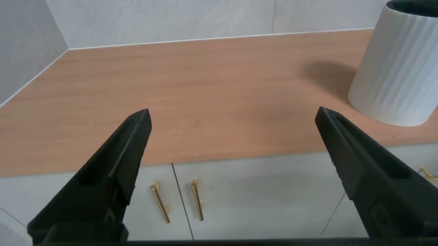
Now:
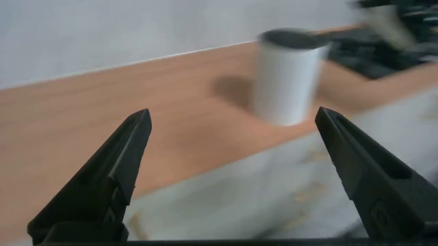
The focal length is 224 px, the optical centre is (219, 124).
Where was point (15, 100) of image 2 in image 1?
[118, 57]
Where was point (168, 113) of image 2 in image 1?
[248, 87]
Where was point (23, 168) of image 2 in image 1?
[111, 110]
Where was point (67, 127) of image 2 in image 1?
[152, 84]
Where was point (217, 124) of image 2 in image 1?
[302, 108]
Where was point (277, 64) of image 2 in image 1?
[406, 38]
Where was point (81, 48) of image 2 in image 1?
[178, 16]
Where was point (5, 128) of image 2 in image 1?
[106, 77]
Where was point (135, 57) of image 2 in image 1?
[225, 32]
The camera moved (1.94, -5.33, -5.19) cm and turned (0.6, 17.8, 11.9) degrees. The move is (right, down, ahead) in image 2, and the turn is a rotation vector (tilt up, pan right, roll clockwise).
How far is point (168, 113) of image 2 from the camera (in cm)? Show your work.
Match in image 1: (248, 87)
Lens distortion: small
Corrected for the turn = (248, 87) rotated by (-0.6, -17.8, -11.9) degrees = (170, 91)
Shift in y = 91 − 113 = -22 px
Pixels from centre = 91 − 124 = -33 px
Depth = (focal length × move down − pixels from centre × move ahead) / shift = (224 × (-5.33) − (-33) × (-5.19)) / (-22) = (-1193.92 − 171.27) / (-22) = -1365.19 / (-22) = 62.1 cm
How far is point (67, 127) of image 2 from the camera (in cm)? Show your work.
Match in image 1: (152, 84)
Lens distortion: small
Corrected for the turn = (152, 84) rotated by (-0.6, -17.8, -11.9) degrees = (58, 105)
Shift in y = 105 − 127 = -22 px
Pixels from centre = 105 − 124 = -19 px
Depth = (focal length × move down − pixels from centre × move ahead) / shift = (224 × (-5.33) − (-19) × (-5.19)) / (-22) = (-1193.92 − 98.61) / (-22) = -1292.53 / (-22) = 58.8 cm
